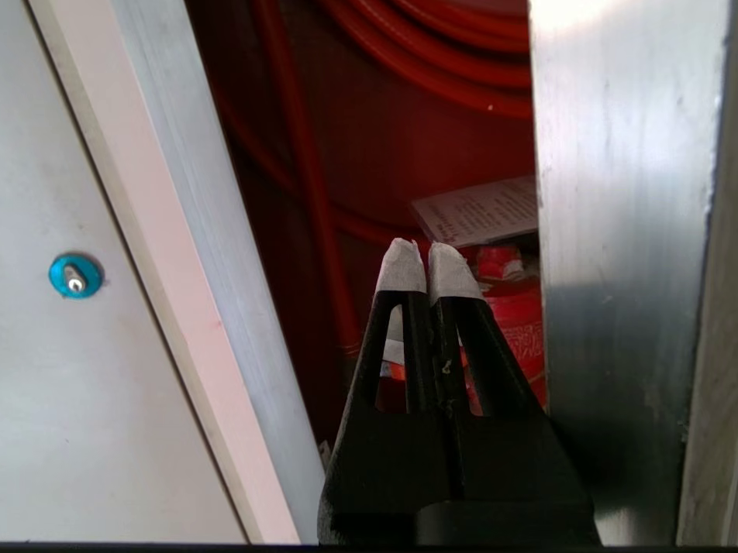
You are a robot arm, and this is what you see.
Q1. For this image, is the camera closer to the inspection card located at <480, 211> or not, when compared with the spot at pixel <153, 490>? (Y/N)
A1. Y

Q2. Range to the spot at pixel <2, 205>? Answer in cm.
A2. 50.2 centimeters

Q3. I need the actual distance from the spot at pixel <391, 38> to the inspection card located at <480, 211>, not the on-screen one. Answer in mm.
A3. 161 millimeters

